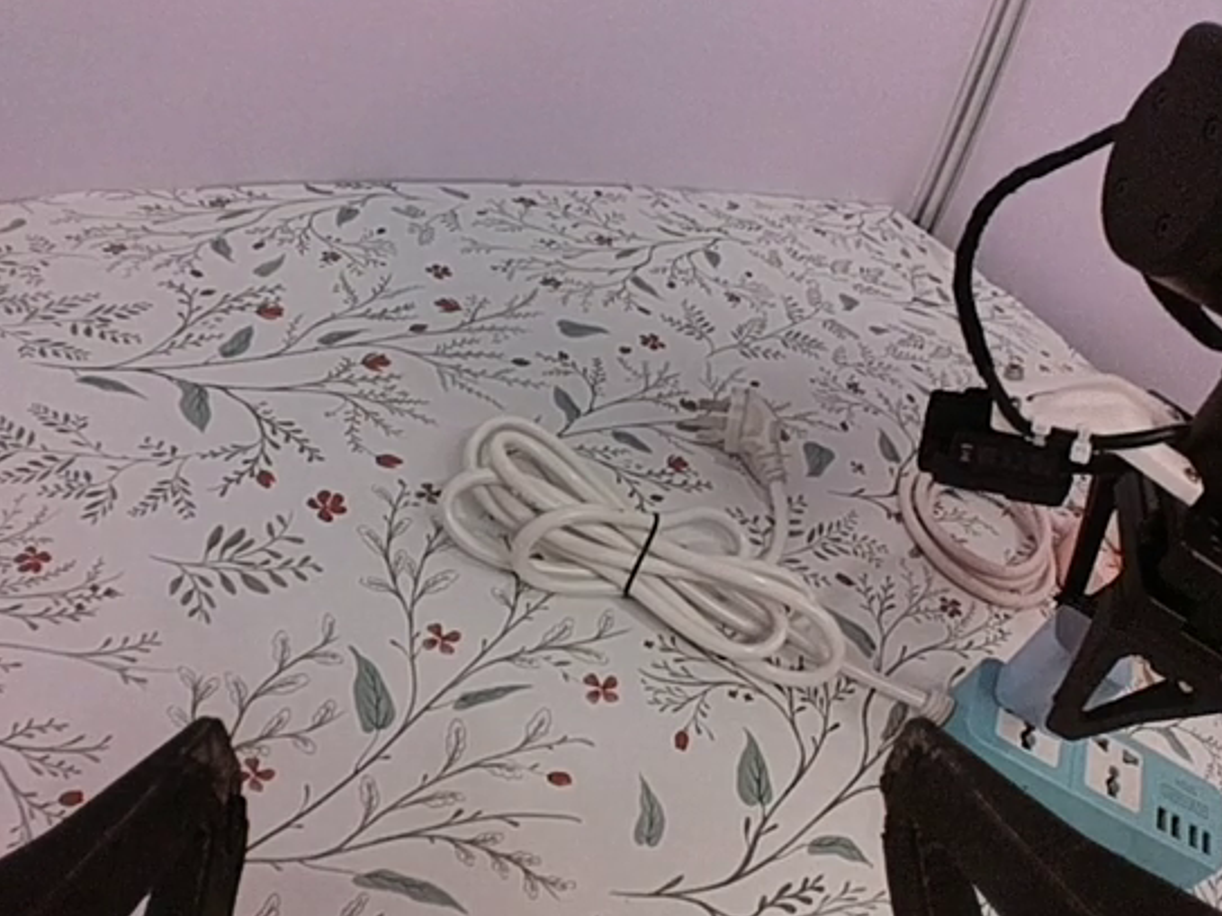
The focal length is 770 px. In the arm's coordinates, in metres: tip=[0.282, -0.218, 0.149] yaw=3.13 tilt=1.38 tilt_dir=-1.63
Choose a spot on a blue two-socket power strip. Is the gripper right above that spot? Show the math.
Blue two-socket power strip: at (1115, 788)
Going straight down, the gripper lands: below the image
Error right in the image ≈ 0.262 m
Error up in the image ≈ 0.041 m
Image right, in the arm's axes = (cos(yaw), sin(yaw)) = (cos(3.13), sin(3.13)) = (-1.000, 0.012)
Image up, in the arm's axes = (-sin(yaw), cos(yaw)) = (-0.012, -1.000)
Move = error right * image right + error up * image up = 0.262 * (-1.000, 0.012) + 0.041 * (-0.012, -1.000) = (-0.262, -0.038) m
Target = tip + move = (0.282, -0.218) + (-0.262, -0.038) = (0.020, -0.256) m
Length of the move = sqrt((-0.262)^2 + (-0.038)^2) = 0.265 m
Lined up (within 0.02 m)? 0.265 >= 0.02, so no
